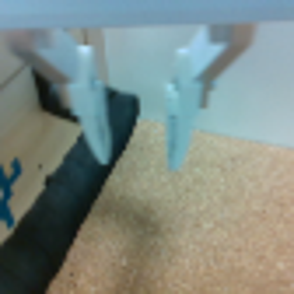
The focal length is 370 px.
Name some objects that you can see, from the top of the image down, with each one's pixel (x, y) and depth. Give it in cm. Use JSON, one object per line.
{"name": "light wooden board", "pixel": [40, 141], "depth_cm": 30.2}
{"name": "black fabric tube", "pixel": [33, 253], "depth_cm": 18.4}

